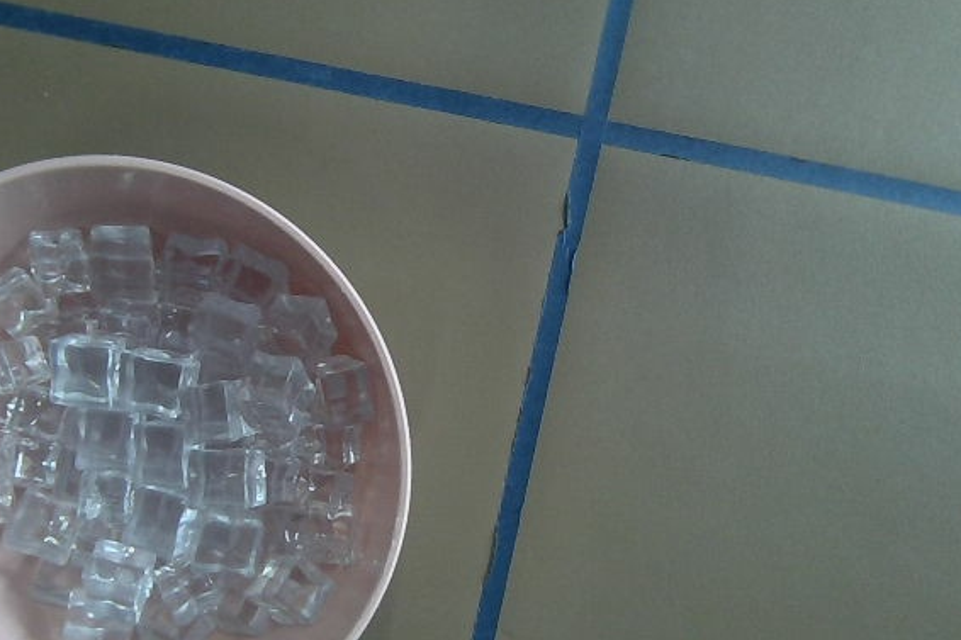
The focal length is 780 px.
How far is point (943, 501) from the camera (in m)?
0.347
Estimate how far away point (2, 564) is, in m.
0.314
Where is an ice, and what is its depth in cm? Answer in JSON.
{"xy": [11, 364], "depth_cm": 30.3}
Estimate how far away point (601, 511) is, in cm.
35.1
